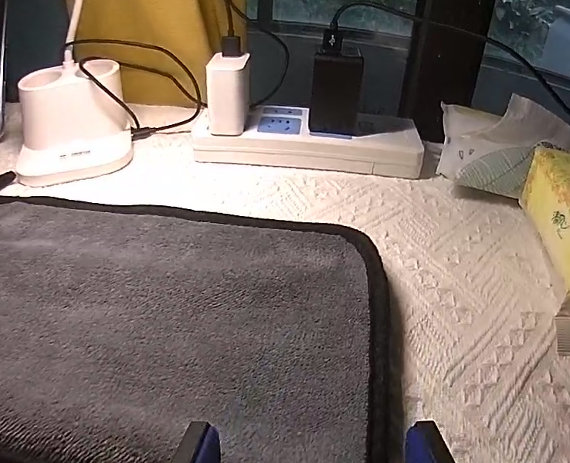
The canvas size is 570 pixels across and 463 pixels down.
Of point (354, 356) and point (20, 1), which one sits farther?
point (20, 1)

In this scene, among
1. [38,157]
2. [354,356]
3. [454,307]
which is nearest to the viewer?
[354,356]

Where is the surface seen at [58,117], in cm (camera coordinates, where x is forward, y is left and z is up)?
(37.3, 19.5, 10.4)

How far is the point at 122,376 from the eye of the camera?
20.1cm

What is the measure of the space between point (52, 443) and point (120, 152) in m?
0.275

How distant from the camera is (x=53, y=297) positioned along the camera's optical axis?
240 millimetres

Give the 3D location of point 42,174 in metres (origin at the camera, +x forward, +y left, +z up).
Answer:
(0.356, 0.199, 0.053)

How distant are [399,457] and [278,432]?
2.20 inches

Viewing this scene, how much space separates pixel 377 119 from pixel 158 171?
0.645ft

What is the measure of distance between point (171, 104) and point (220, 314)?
0.943ft

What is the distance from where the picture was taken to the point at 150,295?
243mm

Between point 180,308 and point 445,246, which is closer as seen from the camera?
point 180,308

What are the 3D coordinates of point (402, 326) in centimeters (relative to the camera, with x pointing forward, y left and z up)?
(25.1, -6.4, -5.1)

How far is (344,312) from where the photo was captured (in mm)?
240

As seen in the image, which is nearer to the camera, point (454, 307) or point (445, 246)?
point (454, 307)

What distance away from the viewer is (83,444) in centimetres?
15.9

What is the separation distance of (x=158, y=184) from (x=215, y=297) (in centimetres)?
15.1

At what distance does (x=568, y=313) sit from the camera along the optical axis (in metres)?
0.246

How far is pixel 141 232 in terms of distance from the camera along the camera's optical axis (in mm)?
294

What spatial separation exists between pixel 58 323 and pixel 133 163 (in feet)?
0.640

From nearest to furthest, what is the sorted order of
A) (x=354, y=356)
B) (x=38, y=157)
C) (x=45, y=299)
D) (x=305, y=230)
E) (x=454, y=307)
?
(x=354, y=356)
(x=45, y=299)
(x=454, y=307)
(x=305, y=230)
(x=38, y=157)

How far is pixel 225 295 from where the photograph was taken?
0.810 ft

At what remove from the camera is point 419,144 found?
1.275 ft
